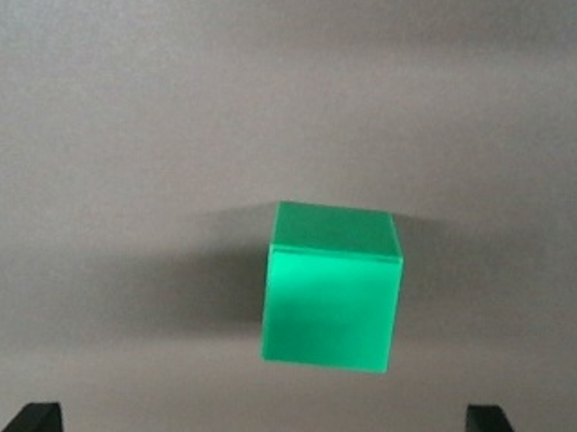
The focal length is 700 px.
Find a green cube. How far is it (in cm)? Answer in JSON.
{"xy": [333, 255], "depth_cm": 18.4}
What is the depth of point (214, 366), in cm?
23.6
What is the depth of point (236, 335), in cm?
23.2
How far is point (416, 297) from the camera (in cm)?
22.6
